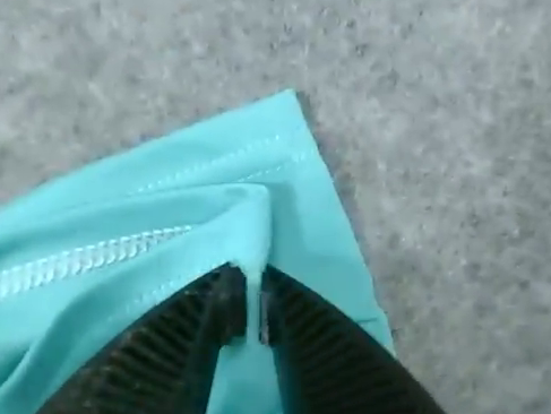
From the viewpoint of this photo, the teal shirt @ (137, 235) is 12.2 cm away.
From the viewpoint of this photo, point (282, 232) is 12.8 cm away.
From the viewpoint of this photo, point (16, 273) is 11.9 cm away.
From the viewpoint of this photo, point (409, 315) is 14.2 cm away.
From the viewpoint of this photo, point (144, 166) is 12.1 cm away.
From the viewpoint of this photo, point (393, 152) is 13.4 cm away.
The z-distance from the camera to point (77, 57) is 12.4 cm.
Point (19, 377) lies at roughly 11.4 cm from the camera.
